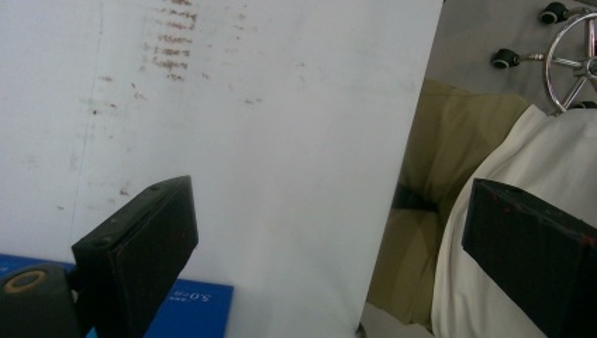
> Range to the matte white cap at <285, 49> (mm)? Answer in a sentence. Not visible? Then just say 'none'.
none
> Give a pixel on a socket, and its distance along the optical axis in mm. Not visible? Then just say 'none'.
none
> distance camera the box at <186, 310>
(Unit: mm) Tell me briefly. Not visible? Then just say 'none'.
Estimated at 263mm.
